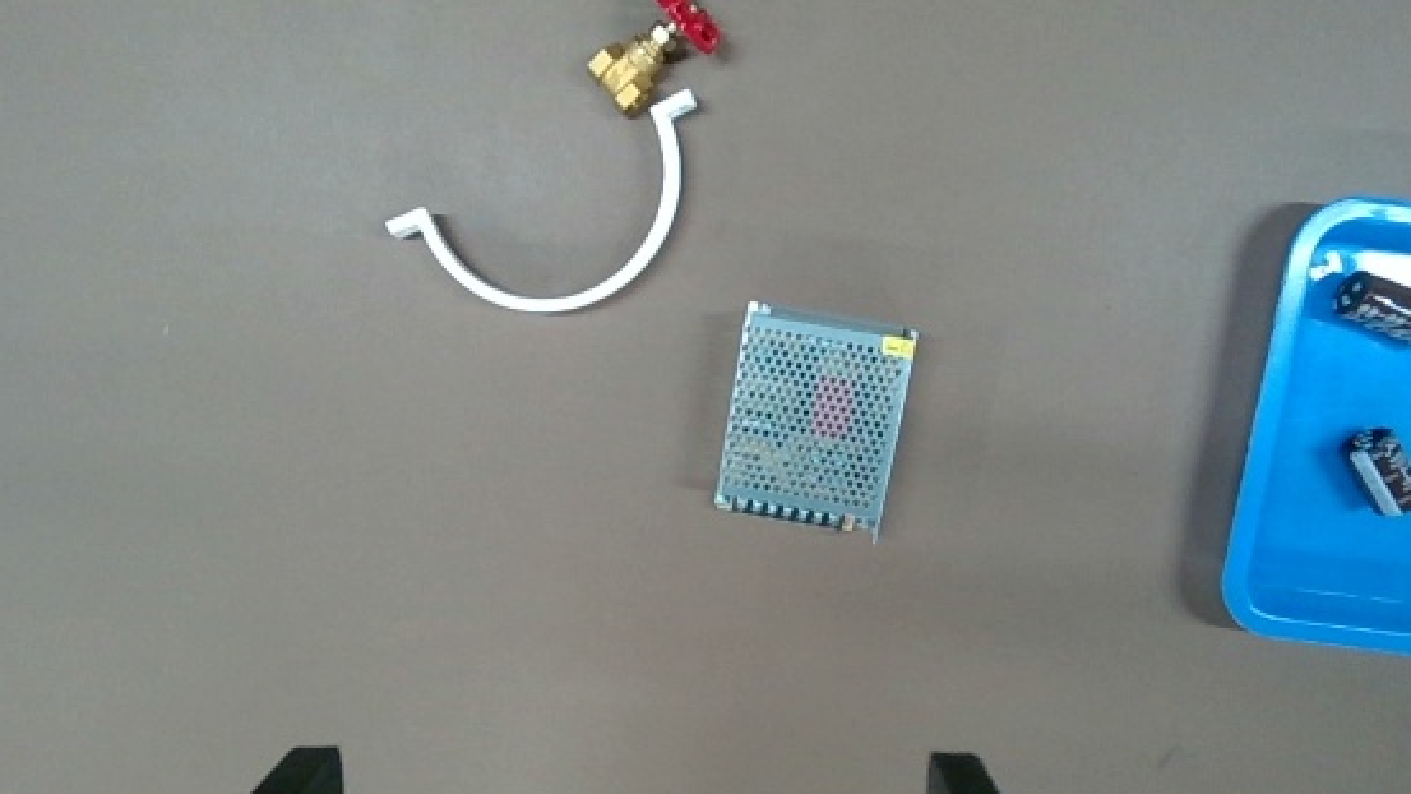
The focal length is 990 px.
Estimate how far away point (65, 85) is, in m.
0.61
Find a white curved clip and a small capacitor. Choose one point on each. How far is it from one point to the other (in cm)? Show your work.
White curved clip: pixel (414, 223), depth ≈ 58.9 cm
Small capacitor: pixel (1379, 458), depth ≈ 58.6 cm
Gap in the image plane ≈ 59.3 cm
Depth gap = 58.9 - 58.6 = 0.3 cm
Distance = √(gap in the image plane² + depth gap²) = √(59.3² + 0.3²) = 59.3 cm
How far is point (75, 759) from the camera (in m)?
0.68
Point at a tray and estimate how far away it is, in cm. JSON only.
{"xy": [1320, 568], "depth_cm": 62.0}
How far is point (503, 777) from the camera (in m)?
0.67
